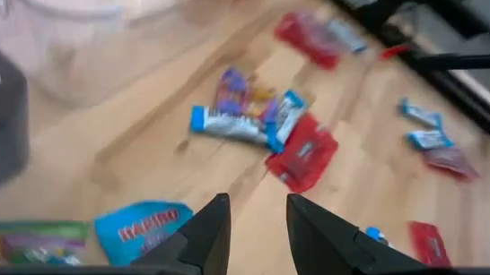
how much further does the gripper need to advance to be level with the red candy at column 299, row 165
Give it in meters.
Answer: about 0.208 meters
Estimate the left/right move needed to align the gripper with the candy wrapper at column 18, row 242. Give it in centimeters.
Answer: left 15.8 centimeters
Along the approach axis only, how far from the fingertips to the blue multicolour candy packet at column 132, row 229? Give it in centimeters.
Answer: about 9.7 centimeters
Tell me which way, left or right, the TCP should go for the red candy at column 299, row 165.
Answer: right
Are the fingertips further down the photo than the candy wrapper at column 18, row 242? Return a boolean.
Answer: false
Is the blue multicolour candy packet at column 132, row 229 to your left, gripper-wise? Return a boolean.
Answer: true
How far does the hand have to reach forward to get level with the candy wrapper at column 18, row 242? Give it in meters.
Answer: about 0.068 meters
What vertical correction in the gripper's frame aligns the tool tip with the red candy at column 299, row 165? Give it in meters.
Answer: down 0.067 meters
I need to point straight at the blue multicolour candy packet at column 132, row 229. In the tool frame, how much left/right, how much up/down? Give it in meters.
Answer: left 0.090 meters, then down 0.078 meters
